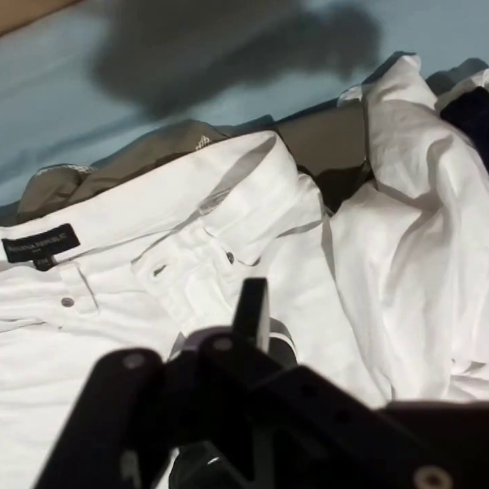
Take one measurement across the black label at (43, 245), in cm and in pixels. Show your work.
True size ≈ 5.4 cm
Edge pixels: (6, 254), (77, 237)
Size in pixels = √((77 - 6)² + (254 - 237)²) = 73 px
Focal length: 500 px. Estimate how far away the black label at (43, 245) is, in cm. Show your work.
Distance from the camera = focal length × true size / size in pixels = 500 × 5.4 / 73 = 37.0 cm
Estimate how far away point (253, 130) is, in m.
0.419
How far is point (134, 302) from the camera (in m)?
0.431
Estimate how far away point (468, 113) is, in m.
0.364
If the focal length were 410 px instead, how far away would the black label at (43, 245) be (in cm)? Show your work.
Distance from the camera = focal length × true size / size in pixels = 410 × 5.4 / 73 = 30.3 cm
